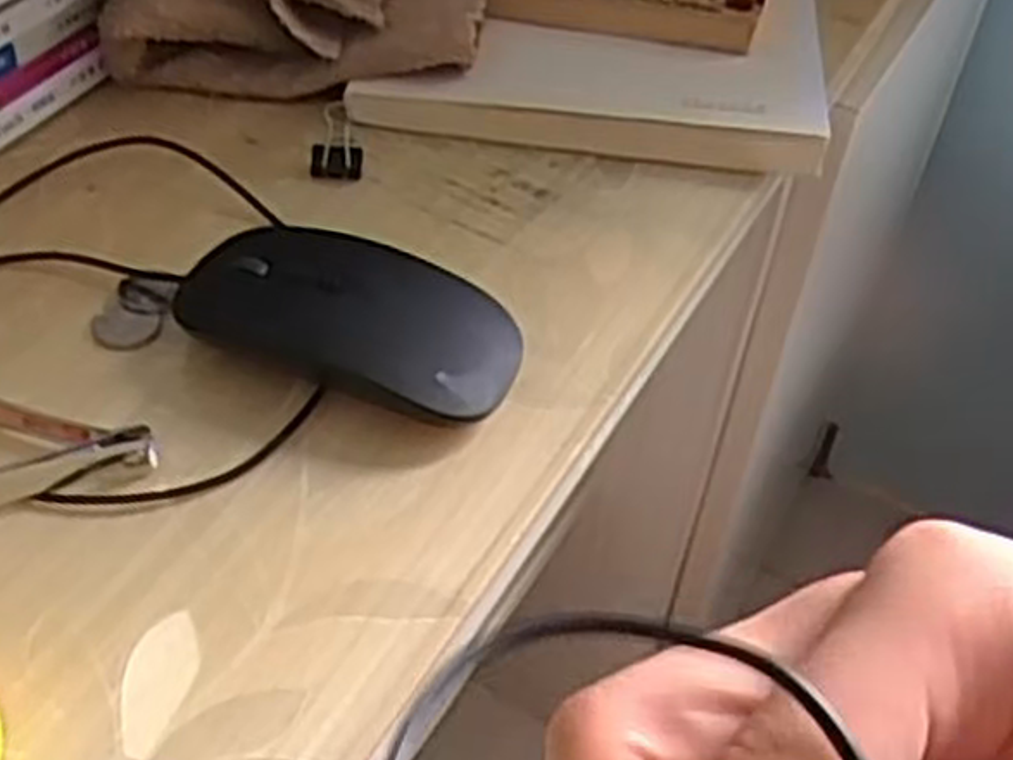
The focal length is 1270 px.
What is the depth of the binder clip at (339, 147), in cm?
48.7
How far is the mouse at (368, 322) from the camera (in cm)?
40.1
